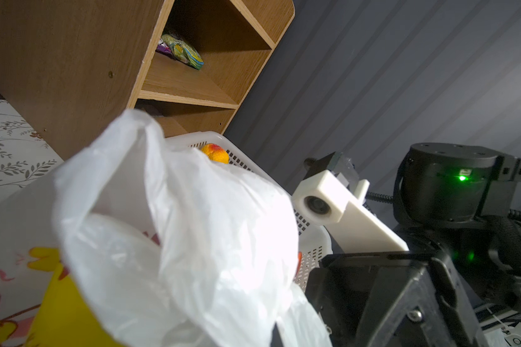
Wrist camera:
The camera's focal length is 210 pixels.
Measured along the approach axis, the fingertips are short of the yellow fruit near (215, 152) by 13.3 in.
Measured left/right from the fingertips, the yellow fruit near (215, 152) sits 3.0 in left.
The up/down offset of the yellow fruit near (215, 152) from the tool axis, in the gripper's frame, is 1.6 in down.
